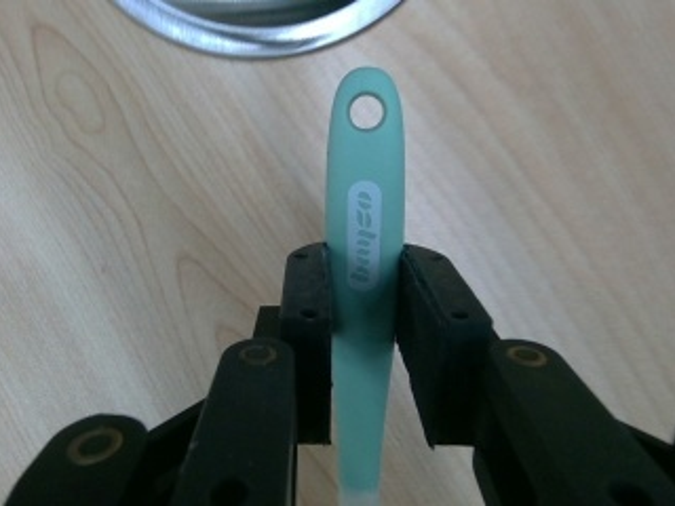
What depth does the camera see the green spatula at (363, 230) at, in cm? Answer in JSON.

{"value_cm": 9.5}

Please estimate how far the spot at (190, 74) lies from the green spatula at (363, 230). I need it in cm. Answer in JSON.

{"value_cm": 10.5}

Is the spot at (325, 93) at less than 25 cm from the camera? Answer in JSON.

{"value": true}

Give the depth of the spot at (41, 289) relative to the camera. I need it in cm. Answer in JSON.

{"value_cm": 15.8}

